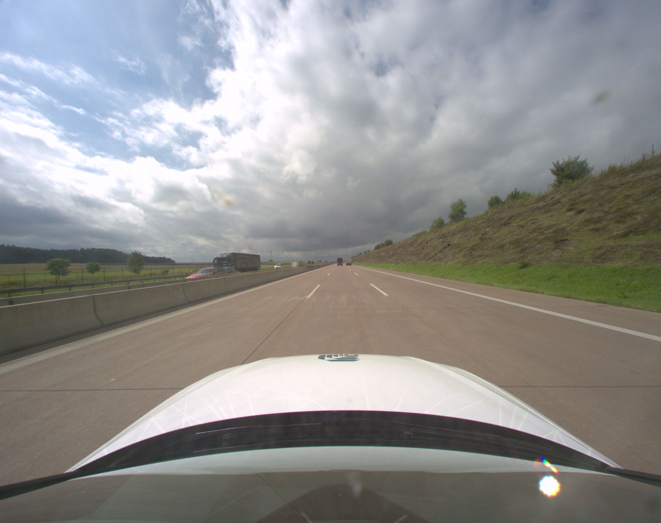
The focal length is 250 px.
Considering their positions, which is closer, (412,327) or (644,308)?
(412,327)

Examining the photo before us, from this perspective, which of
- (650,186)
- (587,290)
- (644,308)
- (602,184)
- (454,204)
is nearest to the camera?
(644,308)

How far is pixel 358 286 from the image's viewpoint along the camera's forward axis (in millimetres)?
15384

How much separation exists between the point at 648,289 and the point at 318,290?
14.0 meters

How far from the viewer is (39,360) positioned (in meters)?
4.00

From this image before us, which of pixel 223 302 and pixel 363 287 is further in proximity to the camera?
pixel 363 287

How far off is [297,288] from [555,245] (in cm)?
1869

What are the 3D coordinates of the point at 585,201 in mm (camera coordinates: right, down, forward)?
(21819, -5019, 21518)

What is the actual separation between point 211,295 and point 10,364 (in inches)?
296

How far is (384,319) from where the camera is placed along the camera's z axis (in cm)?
634

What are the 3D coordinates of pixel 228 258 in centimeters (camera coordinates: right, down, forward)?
(-1772, -30, 4117)

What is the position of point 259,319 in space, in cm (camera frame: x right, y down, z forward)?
(-206, 160, 671)

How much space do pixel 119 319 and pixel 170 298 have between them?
227cm

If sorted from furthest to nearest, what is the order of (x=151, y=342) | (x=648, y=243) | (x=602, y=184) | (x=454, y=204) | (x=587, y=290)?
(x=454, y=204), (x=602, y=184), (x=648, y=243), (x=587, y=290), (x=151, y=342)

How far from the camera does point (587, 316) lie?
6528 millimetres

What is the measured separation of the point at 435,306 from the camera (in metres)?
8.21

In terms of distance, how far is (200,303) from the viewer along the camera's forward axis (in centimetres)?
955

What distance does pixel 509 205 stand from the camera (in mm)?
37615

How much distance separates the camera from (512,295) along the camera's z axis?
10.6 metres

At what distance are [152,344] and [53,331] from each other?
7.76 feet

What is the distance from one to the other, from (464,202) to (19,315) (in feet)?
234

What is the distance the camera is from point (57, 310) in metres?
5.36

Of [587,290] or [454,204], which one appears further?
[454,204]
